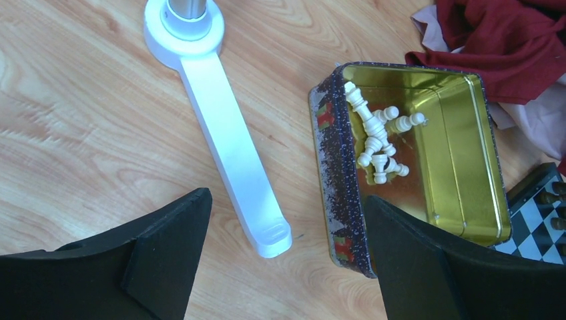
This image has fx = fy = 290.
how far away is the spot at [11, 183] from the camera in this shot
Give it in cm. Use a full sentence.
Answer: From where the picture was taken, the spot at [11, 183] is about 18.2 centimeters away.
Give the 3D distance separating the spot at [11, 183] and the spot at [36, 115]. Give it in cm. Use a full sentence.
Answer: Taking depth into account, the spot at [11, 183] and the spot at [36, 115] are 4.7 centimeters apart.
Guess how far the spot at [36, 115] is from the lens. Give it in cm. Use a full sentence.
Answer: Measured from the camera, the spot at [36, 115] is 19.2 centimeters away.
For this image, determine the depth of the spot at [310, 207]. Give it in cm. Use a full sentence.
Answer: Relative to the camera, the spot at [310, 207] sits at a depth of 25.7 centimeters.
